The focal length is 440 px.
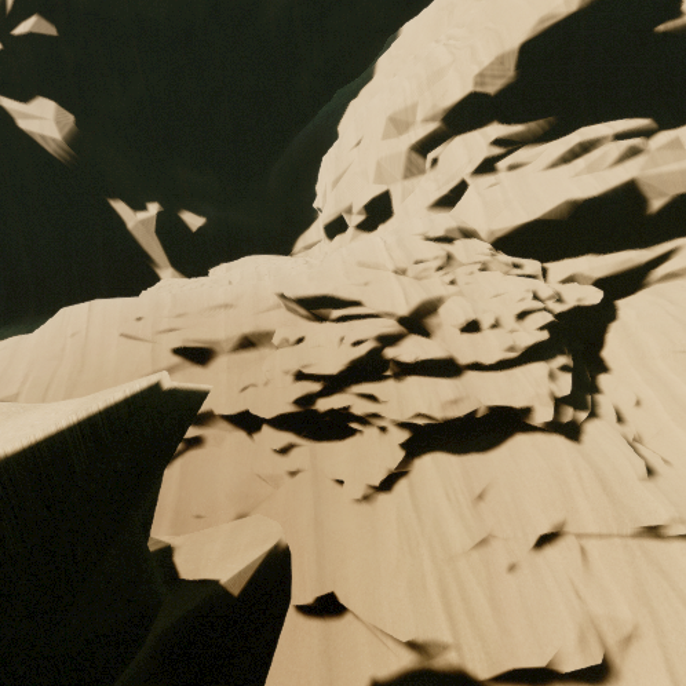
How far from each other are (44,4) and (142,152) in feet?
23.2

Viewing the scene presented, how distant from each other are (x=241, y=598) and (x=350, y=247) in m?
10.1

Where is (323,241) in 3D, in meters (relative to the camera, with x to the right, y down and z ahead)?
(-0.89, -4.64, 19.64)

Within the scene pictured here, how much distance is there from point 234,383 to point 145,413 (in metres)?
10.1

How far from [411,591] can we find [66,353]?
1155cm

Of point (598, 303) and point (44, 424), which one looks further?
point (598, 303)

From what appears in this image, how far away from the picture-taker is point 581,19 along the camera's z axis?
1259 centimetres

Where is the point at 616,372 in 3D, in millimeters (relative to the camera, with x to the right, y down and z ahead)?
(6752, 690, 10917)

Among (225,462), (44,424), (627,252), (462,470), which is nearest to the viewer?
(44,424)

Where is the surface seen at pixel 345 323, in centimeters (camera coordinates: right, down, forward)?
(6, -53, 1087)

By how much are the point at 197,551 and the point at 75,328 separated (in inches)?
421

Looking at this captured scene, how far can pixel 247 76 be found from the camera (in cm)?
2374

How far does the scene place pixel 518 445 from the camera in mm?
9348

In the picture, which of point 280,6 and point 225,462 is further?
point 280,6

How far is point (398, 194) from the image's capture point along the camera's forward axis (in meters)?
15.6

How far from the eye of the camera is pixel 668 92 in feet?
44.2

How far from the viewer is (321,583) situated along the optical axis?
8.29 meters

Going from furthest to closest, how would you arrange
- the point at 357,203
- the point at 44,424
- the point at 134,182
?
the point at 134,182
the point at 357,203
the point at 44,424

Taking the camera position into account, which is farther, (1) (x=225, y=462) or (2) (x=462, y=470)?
(1) (x=225, y=462)

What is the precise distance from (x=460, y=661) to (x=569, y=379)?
5.93 m

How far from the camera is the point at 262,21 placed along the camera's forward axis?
76.0 feet

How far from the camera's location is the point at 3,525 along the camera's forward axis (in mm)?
1401

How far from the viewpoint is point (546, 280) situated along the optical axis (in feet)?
41.6
